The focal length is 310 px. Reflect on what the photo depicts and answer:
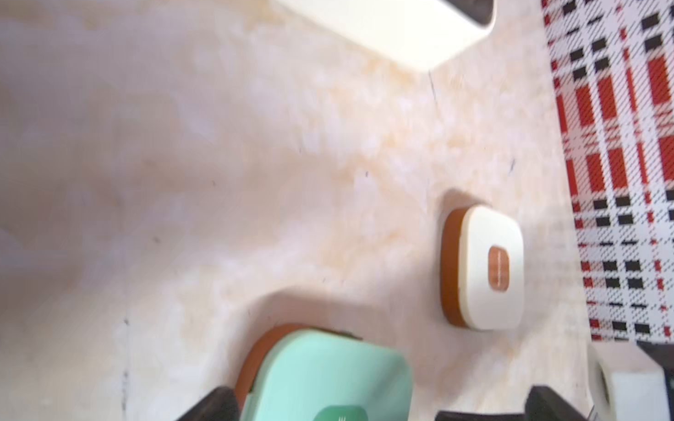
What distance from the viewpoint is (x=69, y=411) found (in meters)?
0.128

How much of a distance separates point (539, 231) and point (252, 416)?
1.354 ft

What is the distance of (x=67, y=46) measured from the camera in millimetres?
145

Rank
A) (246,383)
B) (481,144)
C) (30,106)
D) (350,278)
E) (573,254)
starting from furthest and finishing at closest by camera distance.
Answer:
(573,254)
(481,144)
(350,278)
(246,383)
(30,106)

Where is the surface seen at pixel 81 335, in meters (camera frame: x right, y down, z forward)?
(-0.099, 0.046, 0.133)

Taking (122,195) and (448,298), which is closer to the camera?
(122,195)

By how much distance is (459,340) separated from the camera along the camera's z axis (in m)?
0.267

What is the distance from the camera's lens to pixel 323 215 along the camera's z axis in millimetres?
203

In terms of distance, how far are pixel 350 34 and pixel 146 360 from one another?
0.214 m

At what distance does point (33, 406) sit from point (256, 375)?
0.251 ft

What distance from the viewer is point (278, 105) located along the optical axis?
195mm

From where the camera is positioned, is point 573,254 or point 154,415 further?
point 573,254

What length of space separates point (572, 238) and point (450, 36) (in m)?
0.432

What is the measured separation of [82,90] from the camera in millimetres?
145

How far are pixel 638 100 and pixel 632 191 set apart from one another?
0.465 feet

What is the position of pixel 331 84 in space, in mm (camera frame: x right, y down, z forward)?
(-2, -81, 219)

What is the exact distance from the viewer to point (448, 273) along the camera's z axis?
0.830ft

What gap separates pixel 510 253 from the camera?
0.933 ft

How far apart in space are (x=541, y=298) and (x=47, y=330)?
463mm

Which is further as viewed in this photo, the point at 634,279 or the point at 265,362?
the point at 634,279

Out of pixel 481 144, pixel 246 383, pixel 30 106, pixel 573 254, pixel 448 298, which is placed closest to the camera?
pixel 30 106

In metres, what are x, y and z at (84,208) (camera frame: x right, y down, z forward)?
(-0.100, 0.000, 0.140)

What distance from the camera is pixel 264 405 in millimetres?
141
